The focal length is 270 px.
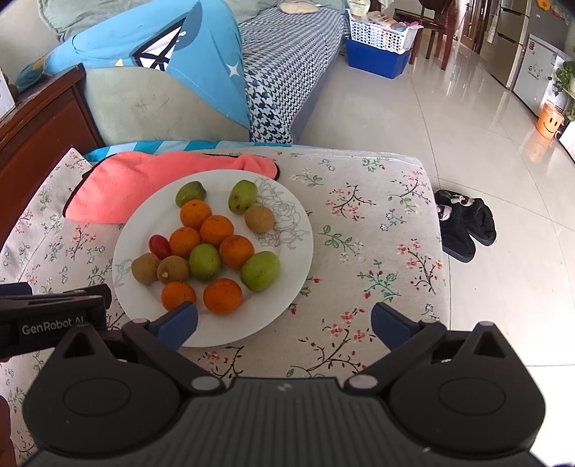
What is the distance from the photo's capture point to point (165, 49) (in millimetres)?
273

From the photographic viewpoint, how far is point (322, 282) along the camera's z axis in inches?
9.56

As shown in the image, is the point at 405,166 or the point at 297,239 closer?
the point at 297,239

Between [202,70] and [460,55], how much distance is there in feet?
11.937

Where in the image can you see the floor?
(449, 126)

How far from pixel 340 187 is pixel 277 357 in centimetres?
20.9

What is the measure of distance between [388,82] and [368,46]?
266 millimetres

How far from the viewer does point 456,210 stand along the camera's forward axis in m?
0.610

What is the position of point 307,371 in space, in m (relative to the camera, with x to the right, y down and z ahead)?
(0.019, 0.103, 0.196)

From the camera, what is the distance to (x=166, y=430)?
3.9 centimetres

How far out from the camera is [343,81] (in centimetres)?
127.9

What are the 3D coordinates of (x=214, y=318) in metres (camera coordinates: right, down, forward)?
(-0.058, 0.064, 0.212)

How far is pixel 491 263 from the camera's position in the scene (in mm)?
616

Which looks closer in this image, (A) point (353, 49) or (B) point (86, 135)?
(B) point (86, 135)

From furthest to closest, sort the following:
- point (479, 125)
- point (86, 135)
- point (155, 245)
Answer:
point (479, 125) → point (86, 135) → point (155, 245)

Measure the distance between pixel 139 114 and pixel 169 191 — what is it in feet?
0.702

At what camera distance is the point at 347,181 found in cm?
32.2

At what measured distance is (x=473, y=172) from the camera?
839 millimetres
